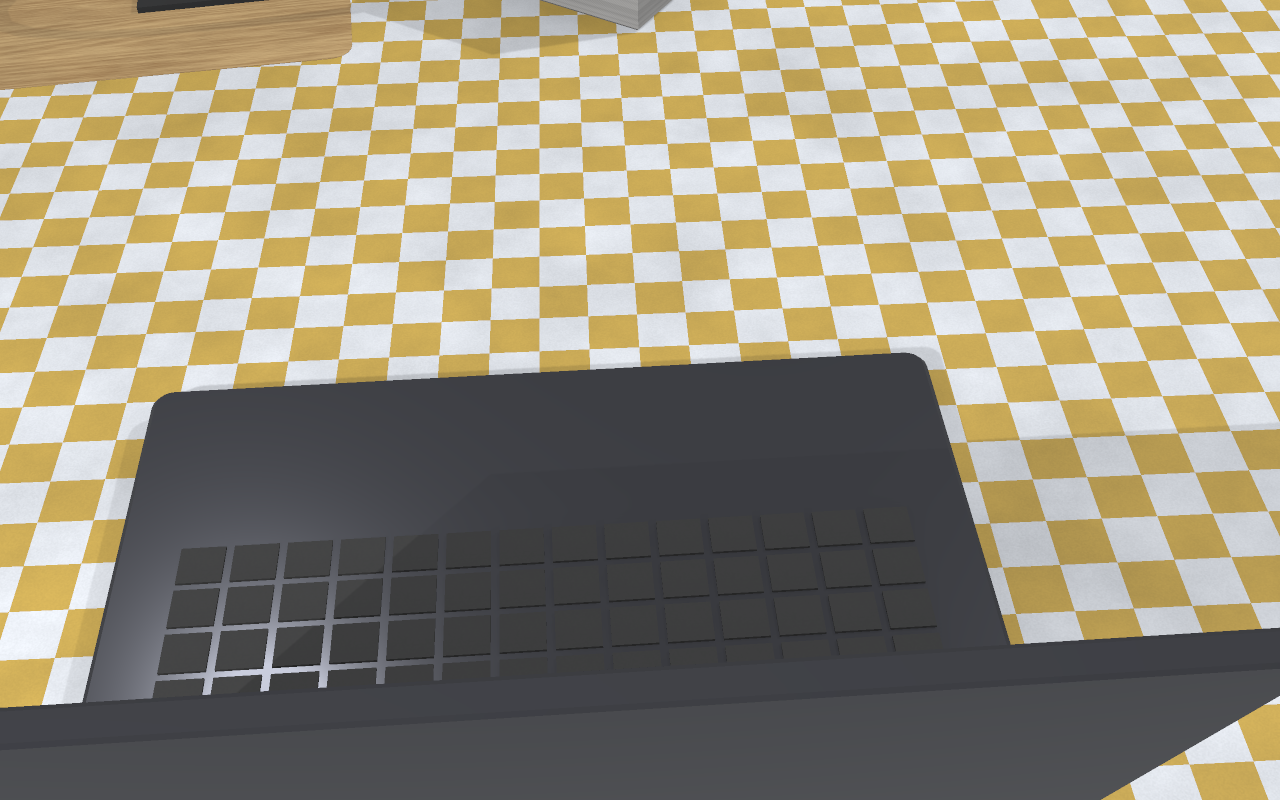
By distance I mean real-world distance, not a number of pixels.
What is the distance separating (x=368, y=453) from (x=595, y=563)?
0.10m

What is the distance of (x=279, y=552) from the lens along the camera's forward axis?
1.749 feet

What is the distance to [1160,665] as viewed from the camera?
0.931 ft

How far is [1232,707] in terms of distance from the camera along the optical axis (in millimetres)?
315

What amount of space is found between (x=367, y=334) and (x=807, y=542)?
0.717 ft

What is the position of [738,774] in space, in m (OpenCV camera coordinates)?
(0.023, 0.088, 0.347)

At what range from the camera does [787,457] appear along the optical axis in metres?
0.56

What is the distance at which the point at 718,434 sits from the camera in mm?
573

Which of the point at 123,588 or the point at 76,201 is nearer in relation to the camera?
the point at 123,588

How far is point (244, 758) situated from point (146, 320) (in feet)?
1.27

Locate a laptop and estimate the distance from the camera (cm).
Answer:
(592,578), 52.2 cm

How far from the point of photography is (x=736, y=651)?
0.50 metres

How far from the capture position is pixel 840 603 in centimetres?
51.3

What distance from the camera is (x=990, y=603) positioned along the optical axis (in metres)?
0.51

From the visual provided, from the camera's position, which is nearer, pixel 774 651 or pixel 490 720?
pixel 490 720

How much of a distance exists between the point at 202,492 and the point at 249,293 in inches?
5.09

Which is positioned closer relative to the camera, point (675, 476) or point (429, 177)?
point (675, 476)

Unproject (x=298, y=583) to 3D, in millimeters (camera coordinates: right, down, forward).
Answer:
(-120, 64, 522)
